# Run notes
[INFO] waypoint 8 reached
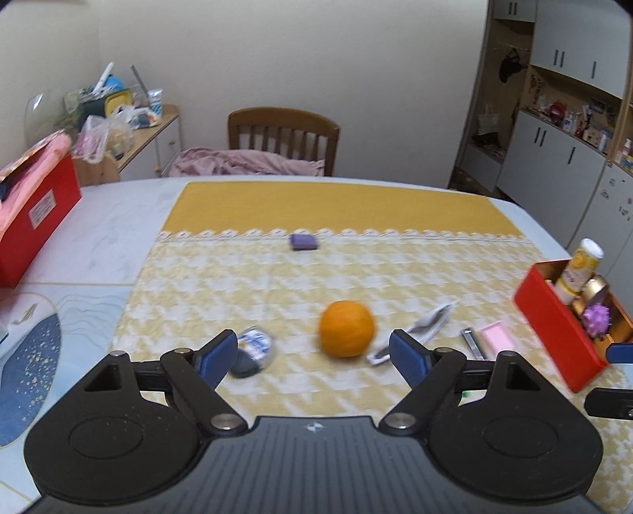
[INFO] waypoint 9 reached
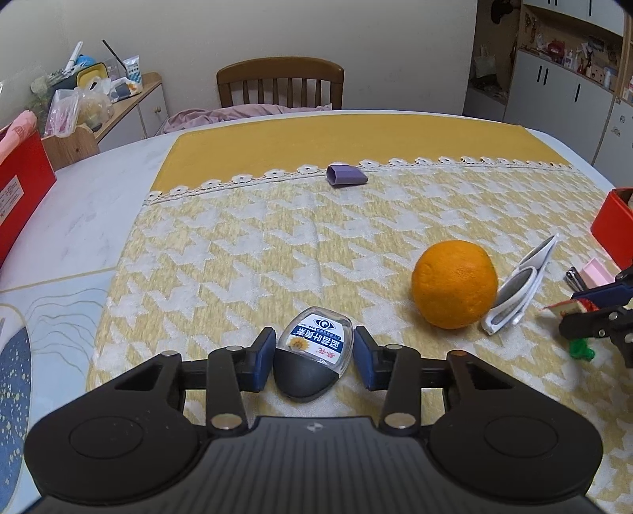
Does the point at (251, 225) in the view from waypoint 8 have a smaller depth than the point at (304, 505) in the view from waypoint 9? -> nope
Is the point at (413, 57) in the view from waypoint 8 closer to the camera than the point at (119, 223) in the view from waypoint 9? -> nope
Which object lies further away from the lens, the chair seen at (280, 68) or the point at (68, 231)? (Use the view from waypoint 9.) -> chair seen at (280, 68)
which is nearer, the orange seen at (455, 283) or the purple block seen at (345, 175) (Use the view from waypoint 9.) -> orange
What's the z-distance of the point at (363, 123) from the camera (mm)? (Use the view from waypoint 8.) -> 1157
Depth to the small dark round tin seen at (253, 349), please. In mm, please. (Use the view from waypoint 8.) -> 259
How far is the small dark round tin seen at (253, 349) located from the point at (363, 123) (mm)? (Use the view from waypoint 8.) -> 1157
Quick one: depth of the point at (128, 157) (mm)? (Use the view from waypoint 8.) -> 589
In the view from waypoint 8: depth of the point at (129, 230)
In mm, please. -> 408
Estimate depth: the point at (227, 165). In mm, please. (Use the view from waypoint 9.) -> 323
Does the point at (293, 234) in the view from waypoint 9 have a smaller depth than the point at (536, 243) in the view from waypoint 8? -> yep
